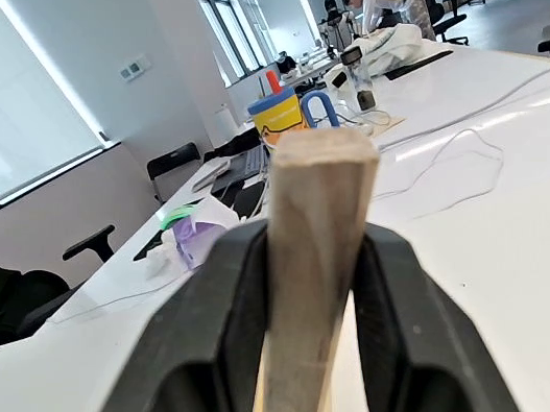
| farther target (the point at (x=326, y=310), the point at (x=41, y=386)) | The point at (x=41, y=386). |
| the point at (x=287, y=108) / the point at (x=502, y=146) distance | 33 cm. |
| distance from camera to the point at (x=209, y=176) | 112 cm. |
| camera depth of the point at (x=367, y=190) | 7 cm. |
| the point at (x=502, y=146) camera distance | 46 cm. |
